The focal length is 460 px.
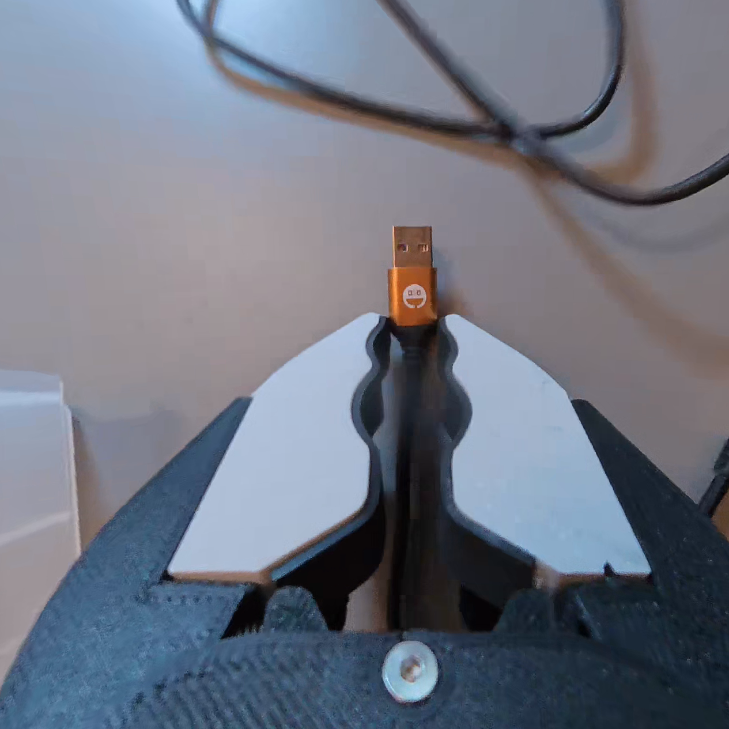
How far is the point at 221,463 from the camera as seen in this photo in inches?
3.28

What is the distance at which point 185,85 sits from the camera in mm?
166

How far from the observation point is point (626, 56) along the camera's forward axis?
140 millimetres

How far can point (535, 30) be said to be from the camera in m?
0.145

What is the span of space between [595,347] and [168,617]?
13.1 cm

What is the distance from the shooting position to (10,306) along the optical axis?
0.174 m

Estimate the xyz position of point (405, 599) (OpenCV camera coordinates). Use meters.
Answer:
(0.014, 0.074, 0.148)

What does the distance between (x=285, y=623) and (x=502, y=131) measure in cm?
14.8

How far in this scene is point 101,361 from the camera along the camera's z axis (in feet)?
0.552

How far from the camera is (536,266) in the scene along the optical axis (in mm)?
144

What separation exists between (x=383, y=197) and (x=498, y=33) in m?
0.066

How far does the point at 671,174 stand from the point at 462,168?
2.62 inches

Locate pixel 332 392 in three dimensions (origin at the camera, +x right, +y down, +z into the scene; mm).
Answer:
(-6, 6, 98)

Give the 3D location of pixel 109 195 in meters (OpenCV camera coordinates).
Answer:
(-0.086, -0.058, 0.169)

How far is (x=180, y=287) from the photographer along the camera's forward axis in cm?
16.4

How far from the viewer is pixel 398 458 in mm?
149
